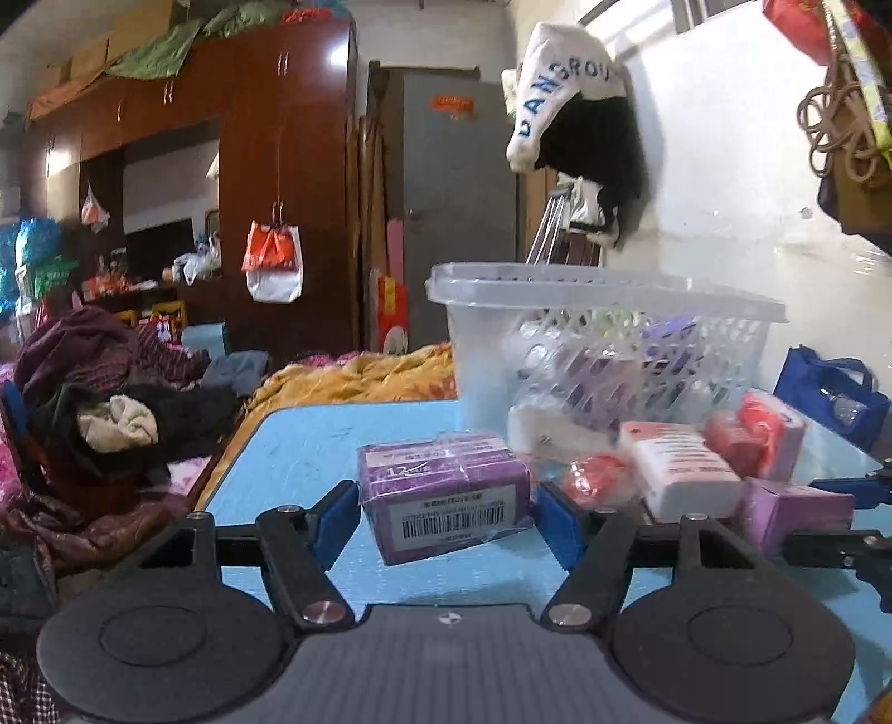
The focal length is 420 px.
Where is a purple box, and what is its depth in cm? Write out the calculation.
Location: (456, 491)
Endpoints: (364, 508), (529, 476)
Apparent size = √((529 − 364)² + (508 − 476)²) = 168 px
Actual size ≈ 5.7 cm
Distance from the camera = focal length × actual size / apparent size = 420 × 5.7 / 168 = 14.2 cm
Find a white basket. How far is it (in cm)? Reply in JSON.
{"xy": [608, 348], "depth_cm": 25.0}
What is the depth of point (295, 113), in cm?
184.9
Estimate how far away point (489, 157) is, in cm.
238.9
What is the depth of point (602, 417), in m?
0.28
